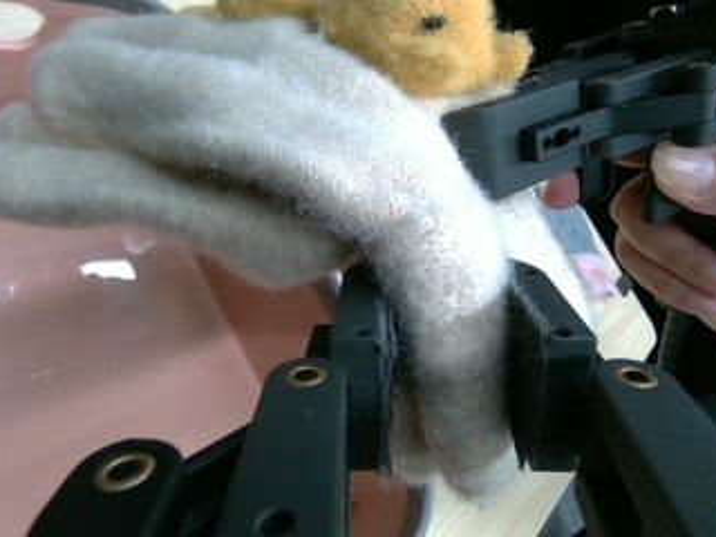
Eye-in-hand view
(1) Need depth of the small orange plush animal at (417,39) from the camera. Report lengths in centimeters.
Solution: 11.5 cm
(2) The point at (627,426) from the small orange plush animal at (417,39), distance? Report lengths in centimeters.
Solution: 9.6 cm
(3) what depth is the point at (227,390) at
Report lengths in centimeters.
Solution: 26.2 cm
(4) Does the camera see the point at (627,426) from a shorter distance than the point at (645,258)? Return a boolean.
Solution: true
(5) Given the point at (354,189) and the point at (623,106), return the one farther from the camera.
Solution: the point at (623,106)
